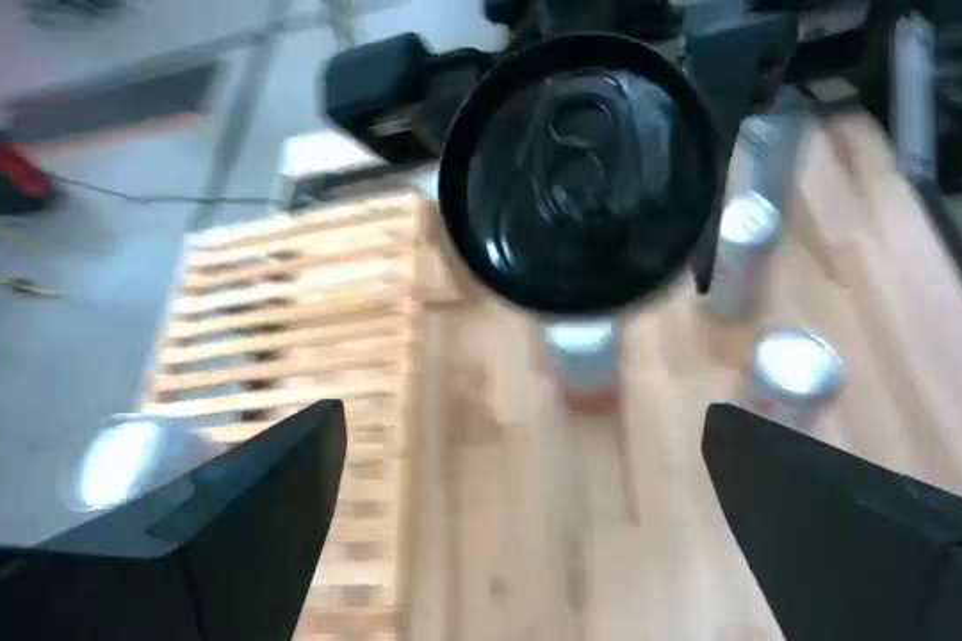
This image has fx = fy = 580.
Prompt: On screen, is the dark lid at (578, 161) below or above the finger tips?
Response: Above

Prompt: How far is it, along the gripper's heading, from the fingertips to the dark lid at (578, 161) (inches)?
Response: About 0.8 in

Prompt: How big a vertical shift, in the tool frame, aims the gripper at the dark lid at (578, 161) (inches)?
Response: 1.9 in up

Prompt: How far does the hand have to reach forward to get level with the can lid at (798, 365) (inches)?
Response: About 10.8 in

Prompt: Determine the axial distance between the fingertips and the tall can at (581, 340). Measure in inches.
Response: About 13.2 in

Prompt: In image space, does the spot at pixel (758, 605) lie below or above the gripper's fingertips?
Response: Below

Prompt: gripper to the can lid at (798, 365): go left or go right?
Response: Right

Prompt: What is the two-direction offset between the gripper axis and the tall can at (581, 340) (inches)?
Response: 3.0 in right, then 4.5 in down

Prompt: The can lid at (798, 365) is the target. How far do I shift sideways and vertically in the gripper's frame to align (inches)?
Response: 8.6 in right, then 4.3 in down

